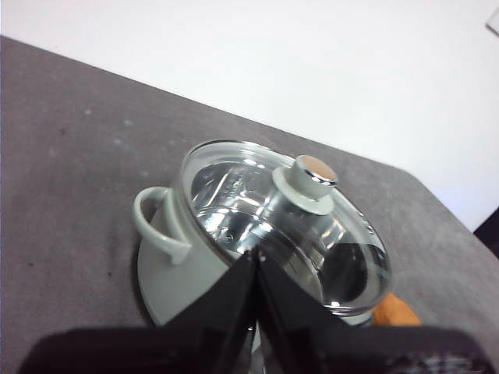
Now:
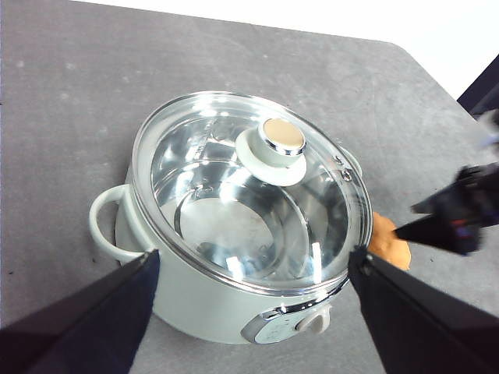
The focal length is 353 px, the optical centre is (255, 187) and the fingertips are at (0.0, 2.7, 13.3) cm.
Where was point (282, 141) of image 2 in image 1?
[317, 172]
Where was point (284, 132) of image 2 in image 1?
[319, 167]
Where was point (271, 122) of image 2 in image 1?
[308, 158]
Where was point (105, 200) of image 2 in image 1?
[149, 195]
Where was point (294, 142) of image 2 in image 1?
[326, 176]
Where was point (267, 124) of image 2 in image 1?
[305, 158]
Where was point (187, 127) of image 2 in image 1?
[227, 169]
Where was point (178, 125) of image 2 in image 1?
[221, 164]
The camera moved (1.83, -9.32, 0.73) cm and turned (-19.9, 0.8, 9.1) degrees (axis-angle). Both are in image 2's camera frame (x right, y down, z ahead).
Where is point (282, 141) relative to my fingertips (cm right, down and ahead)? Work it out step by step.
Match in image 1: (317, 172)
Lens distortion: small
With the camera's turn undone = (317, 172) rotated by (19.9, -0.8, -9.1) degrees = (303, 32)
Shift in y = 32 - 141 = -109 px
Pixels from centre = 32 - 187 = -155 px
Depth = (focal length · move down - pixels from centre · move ahead) / shift = (353 · (-9.32) - (-155) · 0.73) / (-109) = (-3289.96 - (-113.15)) / (-109) = -3176.81 / (-109) = 29.1 cm
Right of the camera = (x - centre x) · depth / focal length = (282 - 255) · 29.1 / 353 = 2.2 cm
Down from the camera = (y - centre y) · depth / focal length = (141 - 187) · 29.1 / 353 = -3.8 cm
Offset = (right, down, depth) - fingertips = (2.2, -3.8, 29.1) - (0.0, 2.7, 13.3) = (2.2, -6.5, 15.8) cm
Between the fingers? no
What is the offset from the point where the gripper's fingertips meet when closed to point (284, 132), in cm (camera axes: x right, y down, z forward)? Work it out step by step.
Match in image 1: (319, 167)
Lens distortion: small
With the camera's turn undone = (319, 167) rotated by (19.9, -0.8, -9.1) degrees = (305, 26)
Shift in y = 26 - 132 = -106 px
Pixels from centre = 26 - 187 = -161 px
Depth = (focal length · move down - pixels from centre · move ahead) / shift = (353 · (-9.32) - (-161) · 0.73) / (-106) = (-3289.96 - (-117.53)) / (-106) = -3172.43 / (-106) = 29.9 cm
Right of the camera = (x - centre x) · depth / focal length = (284 - 255) · 29.9 / 353 = 2.5 cm
Down from the camera = (y - centre y) · depth / focal length = (132 - 187) · 29.9 / 353 = -4.7 cm
Offset = (right, down, depth) - fingertips = (2.5, -4.7, 29.9) - (0.0, 2.7, 13.3) = (2.5, -7.4, 16.6) cm
Between the fingers? no
